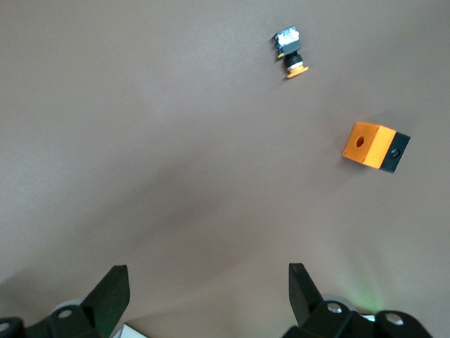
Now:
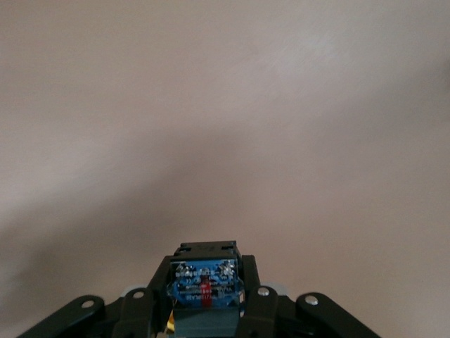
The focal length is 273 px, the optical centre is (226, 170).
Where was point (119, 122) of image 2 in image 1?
[14, 122]
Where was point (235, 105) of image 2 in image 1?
[103, 100]
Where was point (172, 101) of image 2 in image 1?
[53, 101]
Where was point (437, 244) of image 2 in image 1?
[281, 187]
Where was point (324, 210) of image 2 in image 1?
[190, 172]
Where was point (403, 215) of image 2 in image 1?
[251, 169]
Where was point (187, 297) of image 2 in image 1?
moved
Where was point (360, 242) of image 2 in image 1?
[223, 193]
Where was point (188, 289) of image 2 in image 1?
moved
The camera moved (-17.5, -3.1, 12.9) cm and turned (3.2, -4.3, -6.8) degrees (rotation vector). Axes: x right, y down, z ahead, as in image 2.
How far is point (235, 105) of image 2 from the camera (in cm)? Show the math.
Same point in image 1: (103, 100)
Lens distortion: small
With the camera's turn undone = (103, 100) rotated by (-3.2, 4.3, 6.8) degrees = (136, 106)
Shift in x = 136 - 235 = -99 px
Pixels from centre = 136 - 226 = -90 px
Depth = (focal length * move right - pixels from centre * move ahead) / shift = (273 * (-17.5) - (-90) * 12.9) / (-99) = (-4777.5 - (-1161)) / (-99) = -3616.5 / (-99) = 36.5 cm
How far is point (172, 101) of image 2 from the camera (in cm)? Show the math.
Same point in image 1: (53, 101)
Lens distortion: small
With the camera's turn undone = (53, 101) rotated by (-3.2, 4.3, 6.8) degrees = (90, 102)
Shift in x = 90 - 172 = -82 px
Pixels from centre = 90 - 226 = -136 px
Depth = (focal length * move right - pixels from centre * move ahead) / shift = (273 * (-17.5) - (-136) * 12.9) / (-82) = (-4777.5 - (-1754.4)) / (-82) = -3023.1 / (-82) = 36.9 cm
